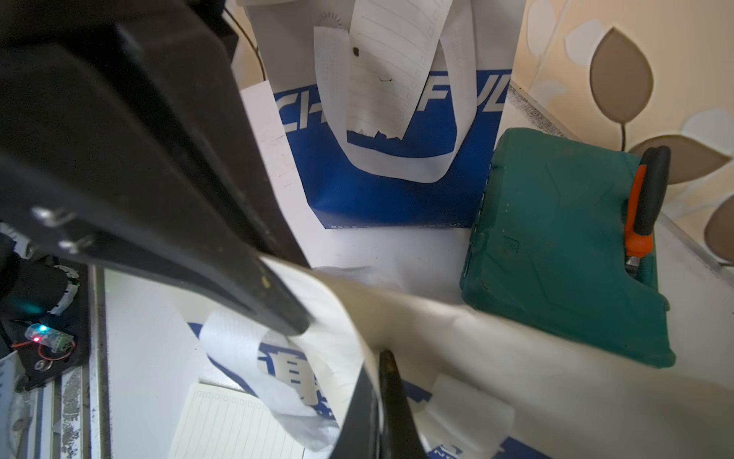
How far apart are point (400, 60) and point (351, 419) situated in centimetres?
21.2

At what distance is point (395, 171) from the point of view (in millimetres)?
270

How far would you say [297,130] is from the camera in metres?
0.237

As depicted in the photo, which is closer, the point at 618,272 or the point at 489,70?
the point at 489,70

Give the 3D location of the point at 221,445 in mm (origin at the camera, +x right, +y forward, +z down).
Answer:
(-161, 271, 218)

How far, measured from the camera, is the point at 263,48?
190mm

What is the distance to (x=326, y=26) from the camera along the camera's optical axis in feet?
0.613

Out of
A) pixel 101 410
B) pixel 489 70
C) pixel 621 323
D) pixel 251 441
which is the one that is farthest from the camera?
pixel 101 410

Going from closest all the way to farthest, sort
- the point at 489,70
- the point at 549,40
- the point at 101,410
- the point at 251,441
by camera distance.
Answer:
the point at 489,70
the point at 251,441
the point at 101,410
the point at 549,40

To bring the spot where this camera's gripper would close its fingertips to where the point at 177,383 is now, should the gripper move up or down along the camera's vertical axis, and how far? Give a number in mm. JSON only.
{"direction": "down", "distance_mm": 123}

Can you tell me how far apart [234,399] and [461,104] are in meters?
0.365

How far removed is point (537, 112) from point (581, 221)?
228 millimetres

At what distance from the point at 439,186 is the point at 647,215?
0.218m

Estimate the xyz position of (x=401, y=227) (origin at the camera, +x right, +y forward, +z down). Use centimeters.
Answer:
(4.0, 36.1, 0.3)

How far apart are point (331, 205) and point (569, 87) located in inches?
16.43

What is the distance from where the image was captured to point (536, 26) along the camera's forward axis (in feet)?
1.363

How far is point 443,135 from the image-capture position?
234 millimetres

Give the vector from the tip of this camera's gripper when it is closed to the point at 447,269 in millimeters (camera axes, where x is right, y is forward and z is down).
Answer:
(95, 236, 4)

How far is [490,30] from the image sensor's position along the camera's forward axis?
6.90 inches

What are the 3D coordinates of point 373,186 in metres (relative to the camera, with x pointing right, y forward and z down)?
(0.001, 0.289, -0.041)

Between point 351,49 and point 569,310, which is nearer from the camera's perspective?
point 351,49

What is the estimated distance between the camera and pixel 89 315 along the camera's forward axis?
1.103 feet

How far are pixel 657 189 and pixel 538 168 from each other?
0.364 ft

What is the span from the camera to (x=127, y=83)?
0.186 feet

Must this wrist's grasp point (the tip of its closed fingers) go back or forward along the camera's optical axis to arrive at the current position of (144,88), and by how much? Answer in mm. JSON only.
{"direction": "back", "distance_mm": 38}

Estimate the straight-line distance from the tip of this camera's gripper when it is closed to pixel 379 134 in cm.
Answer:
19.5
